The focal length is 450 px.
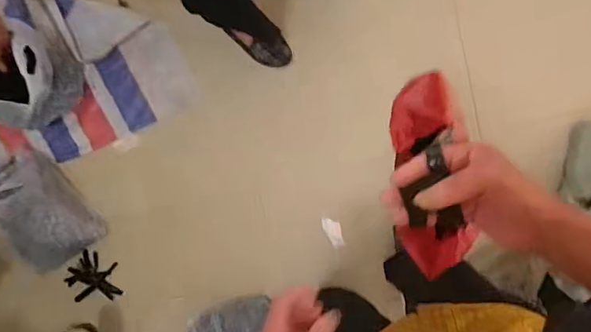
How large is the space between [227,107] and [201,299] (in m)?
0.607

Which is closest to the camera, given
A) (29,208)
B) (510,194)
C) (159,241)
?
(510,194)

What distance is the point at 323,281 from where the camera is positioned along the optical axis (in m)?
1.291

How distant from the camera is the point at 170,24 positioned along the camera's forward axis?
1.222 m

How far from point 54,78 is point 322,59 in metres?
0.697

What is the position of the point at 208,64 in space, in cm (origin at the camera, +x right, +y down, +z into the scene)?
(-23.5, -27.5, 125.5)

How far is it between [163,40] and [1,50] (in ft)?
1.211

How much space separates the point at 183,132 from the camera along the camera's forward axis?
4.223ft

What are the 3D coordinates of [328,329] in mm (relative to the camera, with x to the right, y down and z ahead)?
(30, 145, 389)

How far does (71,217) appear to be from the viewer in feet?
4.178

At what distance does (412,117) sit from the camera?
0.515 meters

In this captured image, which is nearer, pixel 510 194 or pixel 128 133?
pixel 510 194

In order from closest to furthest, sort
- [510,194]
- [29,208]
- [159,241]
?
[510,194] → [29,208] → [159,241]

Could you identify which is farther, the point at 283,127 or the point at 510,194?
the point at 283,127

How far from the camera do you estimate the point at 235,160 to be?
132.2 centimetres

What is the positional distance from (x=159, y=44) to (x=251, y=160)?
398 mm

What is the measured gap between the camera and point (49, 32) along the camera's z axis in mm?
1261

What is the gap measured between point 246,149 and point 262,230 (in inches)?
9.76

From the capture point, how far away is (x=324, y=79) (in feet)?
4.299

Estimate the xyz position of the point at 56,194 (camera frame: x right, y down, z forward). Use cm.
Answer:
(-64.9, 7.9, 126.1)

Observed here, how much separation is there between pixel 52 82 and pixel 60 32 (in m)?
0.189

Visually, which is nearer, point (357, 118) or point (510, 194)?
point (510, 194)

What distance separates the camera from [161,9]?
3.972ft
